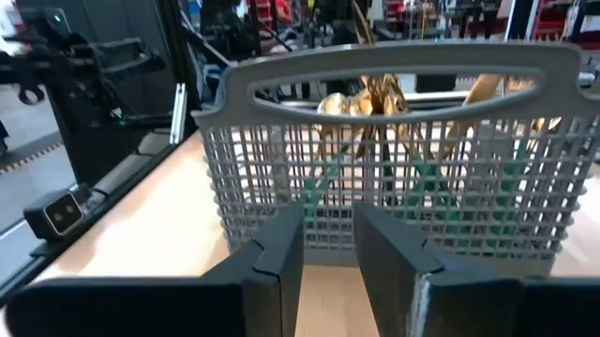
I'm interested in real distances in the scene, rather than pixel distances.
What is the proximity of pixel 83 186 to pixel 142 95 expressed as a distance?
10.487 feet

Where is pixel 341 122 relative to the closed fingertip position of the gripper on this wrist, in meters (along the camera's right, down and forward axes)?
(0.022, -0.052, 0.116)

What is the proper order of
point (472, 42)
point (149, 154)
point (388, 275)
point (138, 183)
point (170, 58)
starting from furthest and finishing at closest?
point (170, 58)
point (149, 154)
point (138, 183)
point (472, 42)
point (388, 275)

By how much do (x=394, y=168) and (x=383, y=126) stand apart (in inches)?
1.51

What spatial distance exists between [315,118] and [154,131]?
679 millimetres

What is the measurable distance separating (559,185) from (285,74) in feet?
0.754

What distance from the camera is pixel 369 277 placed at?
8.8 centimetres

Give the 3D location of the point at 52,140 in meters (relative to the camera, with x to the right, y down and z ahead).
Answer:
(-2.602, -0.280, 3.207)

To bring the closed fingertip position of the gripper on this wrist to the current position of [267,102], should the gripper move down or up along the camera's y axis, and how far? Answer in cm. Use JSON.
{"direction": "up", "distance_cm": 6.7}

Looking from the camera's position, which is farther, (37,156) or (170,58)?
(37,156)

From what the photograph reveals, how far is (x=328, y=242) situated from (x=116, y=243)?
266 mm

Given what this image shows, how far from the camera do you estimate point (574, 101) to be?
20.2 cm

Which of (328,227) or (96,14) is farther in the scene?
(96,14)

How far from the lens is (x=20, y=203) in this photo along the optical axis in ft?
7.284

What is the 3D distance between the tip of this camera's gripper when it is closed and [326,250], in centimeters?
19.2

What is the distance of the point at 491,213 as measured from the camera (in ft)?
0.845

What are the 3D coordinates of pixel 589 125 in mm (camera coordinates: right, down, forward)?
(202, -29, 210)

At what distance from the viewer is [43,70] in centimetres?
60.6

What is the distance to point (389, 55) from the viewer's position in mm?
201

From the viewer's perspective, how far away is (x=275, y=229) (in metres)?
0.082

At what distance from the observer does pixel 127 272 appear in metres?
0.324

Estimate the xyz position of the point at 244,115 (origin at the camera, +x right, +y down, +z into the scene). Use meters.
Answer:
(-0.040, -0.039, 0.230)

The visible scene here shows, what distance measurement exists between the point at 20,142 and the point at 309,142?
4.134 meters

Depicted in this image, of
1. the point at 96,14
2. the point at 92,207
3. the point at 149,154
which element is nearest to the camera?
the point at 92,207

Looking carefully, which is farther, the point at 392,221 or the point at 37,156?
the point at 37,156

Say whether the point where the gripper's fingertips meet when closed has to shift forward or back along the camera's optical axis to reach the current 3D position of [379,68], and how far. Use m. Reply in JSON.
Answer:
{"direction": "forward", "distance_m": 0.096}

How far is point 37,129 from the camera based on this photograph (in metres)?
3.383
